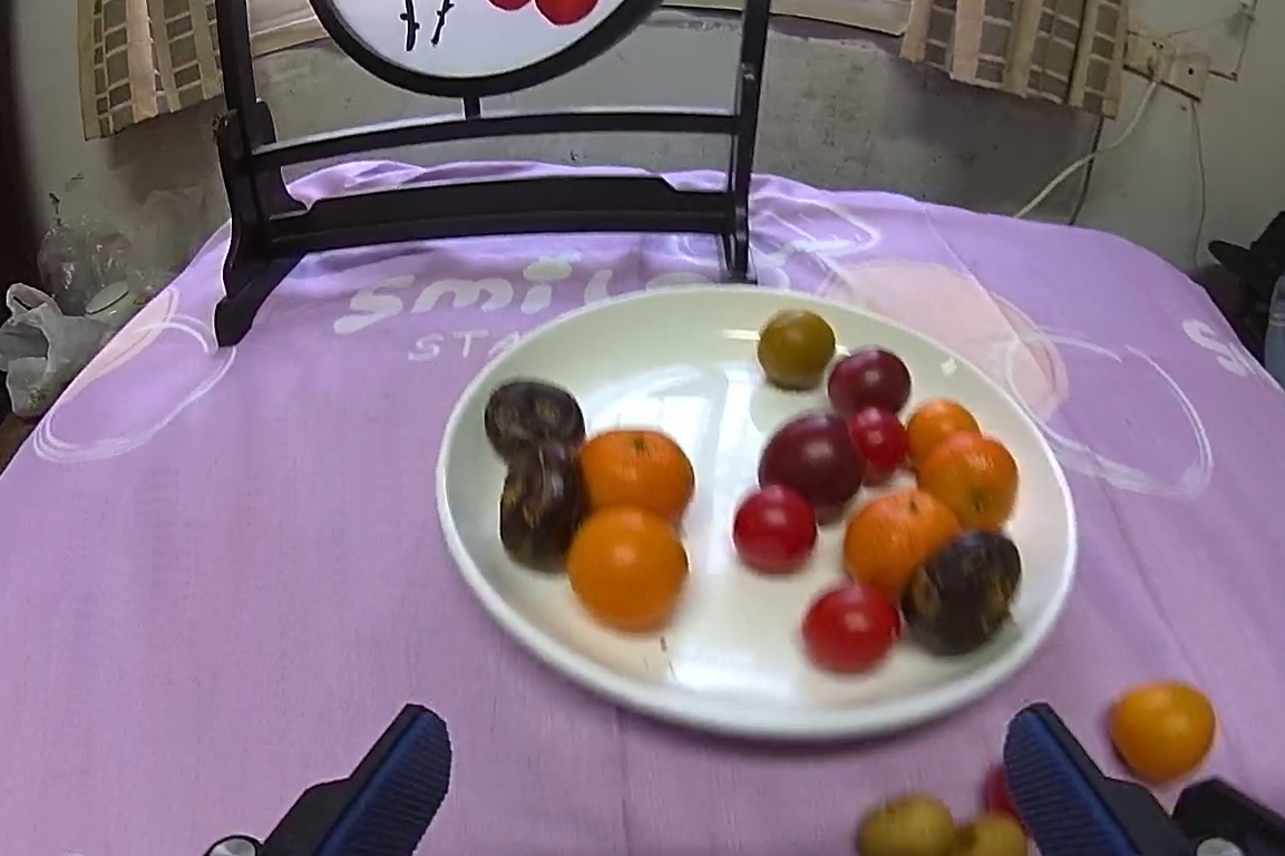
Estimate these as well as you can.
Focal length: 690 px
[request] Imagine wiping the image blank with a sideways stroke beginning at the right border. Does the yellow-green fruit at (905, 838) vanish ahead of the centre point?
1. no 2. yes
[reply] 2.
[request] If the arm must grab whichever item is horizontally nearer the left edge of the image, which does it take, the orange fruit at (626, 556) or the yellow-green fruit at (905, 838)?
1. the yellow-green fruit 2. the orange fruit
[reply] 2.
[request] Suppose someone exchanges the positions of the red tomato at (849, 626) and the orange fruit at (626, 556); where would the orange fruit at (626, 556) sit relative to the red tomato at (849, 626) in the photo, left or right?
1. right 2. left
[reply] 1.
